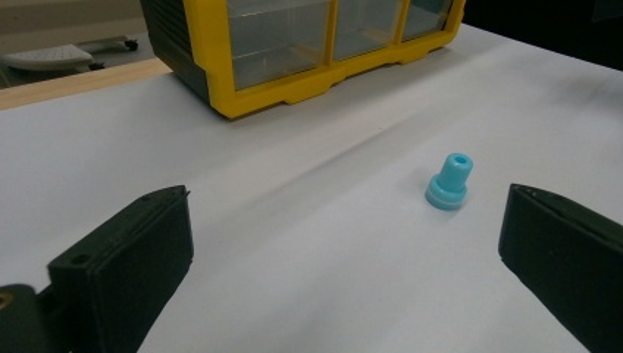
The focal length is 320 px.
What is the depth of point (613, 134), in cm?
32.5
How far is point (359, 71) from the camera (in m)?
0.37
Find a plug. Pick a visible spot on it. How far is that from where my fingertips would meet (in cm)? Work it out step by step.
Where the fingertips would meet: at (340, 194), depth ≈ 11.2 cm
Plug: at (448, 183), depth ≈ 21.9 cm
Ahead = object depth − fingertip depth = 21.9 − 11.2 = 10.7 cm
Right of the fingertips ≈ 8.5 cm
Down from the fingertips ≈ -0.2 cm
Straight-line distance = √(ahead² + right² + down²) = √(10.7² + 8.5² + (-0.2)²) = 13.7 cm
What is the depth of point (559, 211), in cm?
7.1
